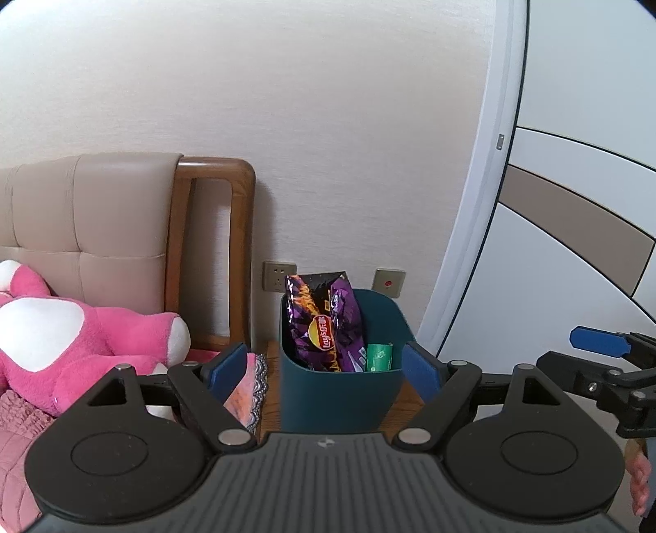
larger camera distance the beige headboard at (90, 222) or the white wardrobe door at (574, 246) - The beige headboard
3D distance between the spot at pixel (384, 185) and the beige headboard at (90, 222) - 0.715 metres
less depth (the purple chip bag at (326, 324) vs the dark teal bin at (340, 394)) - The dark teal bin
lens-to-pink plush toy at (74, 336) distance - 0.465 metres
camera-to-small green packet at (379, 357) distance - 0.513 metres
